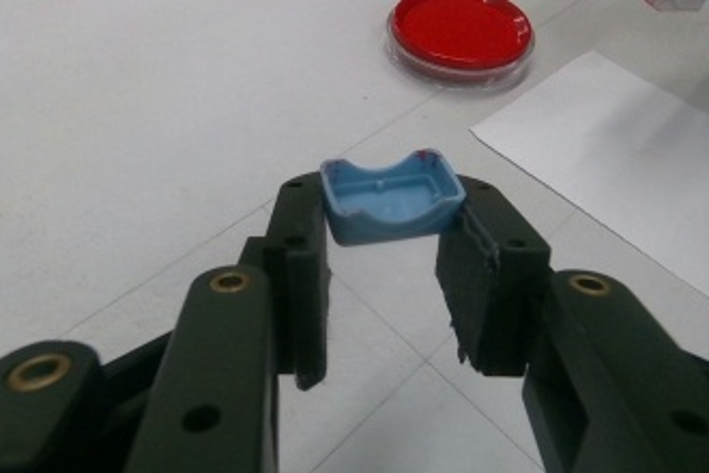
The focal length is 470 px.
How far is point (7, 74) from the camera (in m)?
0.24
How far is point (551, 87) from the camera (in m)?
0.25
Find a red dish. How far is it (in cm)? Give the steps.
Position in the image: (460, 33)
Opposite edges: (392, 41), (533, 41)
Apparent size = 533 - 392 = 141 px
True size ≈ 7.5 cm
Distance from the camera = focal length · true size / apparent size = 470 · 7.5 / 141 = 25.0 cm
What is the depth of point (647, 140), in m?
0.23
